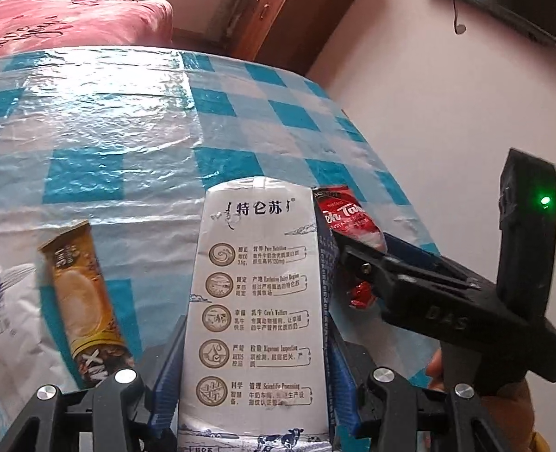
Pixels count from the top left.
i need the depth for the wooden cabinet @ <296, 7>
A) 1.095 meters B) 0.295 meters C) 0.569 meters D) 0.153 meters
A
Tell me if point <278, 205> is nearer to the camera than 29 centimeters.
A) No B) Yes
B
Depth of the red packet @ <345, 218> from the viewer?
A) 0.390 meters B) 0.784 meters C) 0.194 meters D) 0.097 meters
C
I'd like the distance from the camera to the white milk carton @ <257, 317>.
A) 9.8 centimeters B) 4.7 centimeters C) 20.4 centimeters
A
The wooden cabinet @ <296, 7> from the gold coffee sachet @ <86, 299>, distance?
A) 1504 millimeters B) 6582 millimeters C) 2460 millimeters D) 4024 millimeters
A
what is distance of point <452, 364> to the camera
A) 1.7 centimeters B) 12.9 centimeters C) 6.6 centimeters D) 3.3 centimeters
B
